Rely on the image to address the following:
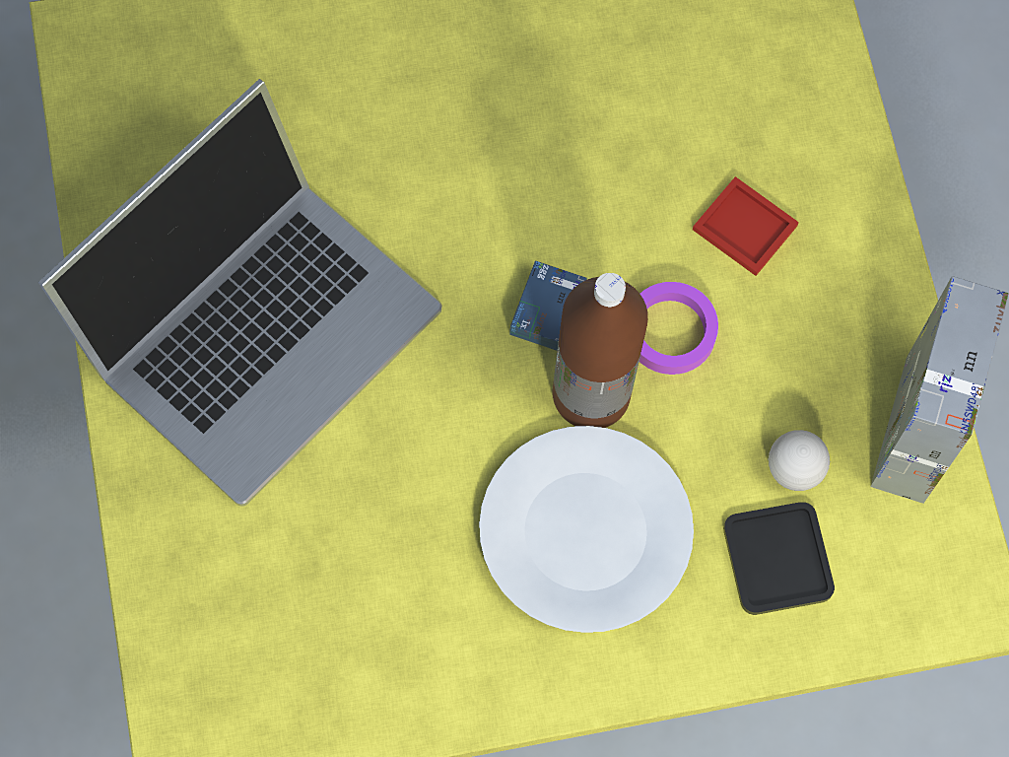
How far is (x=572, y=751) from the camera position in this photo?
3.227 metres

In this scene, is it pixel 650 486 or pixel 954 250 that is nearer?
pixel 650 486

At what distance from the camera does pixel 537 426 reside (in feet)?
7.977

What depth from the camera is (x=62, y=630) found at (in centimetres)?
327.2

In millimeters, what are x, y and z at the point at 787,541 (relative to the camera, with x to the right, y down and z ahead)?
(310, 178, 2389)

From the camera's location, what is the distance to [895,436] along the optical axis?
2.312m

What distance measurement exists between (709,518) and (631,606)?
0.451 ft

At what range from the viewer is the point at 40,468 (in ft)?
11.016

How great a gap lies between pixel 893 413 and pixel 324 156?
0.716 m

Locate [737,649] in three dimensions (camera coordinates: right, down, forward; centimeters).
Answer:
(25.1, 29.1, 235.0)

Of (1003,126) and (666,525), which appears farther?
(1003,126)

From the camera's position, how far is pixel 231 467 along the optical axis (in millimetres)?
2394

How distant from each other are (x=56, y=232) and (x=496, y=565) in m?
1.407

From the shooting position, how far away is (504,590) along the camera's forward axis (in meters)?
2.346

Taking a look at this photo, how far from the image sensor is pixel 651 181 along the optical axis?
8.323 ft

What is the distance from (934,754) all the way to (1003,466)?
0.469 m

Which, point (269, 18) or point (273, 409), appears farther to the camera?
point (269, 18)
